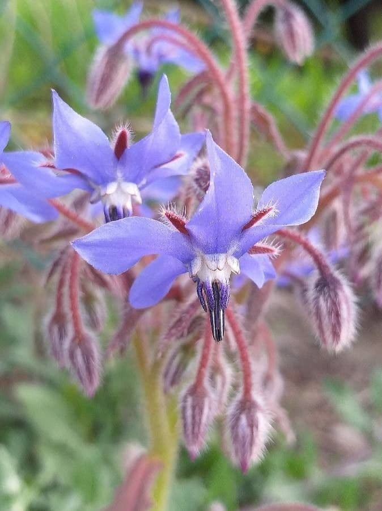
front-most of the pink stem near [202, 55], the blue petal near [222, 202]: The blue petal.
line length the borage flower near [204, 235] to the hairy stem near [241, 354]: 0.02 m.
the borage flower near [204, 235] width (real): 0.03 m.
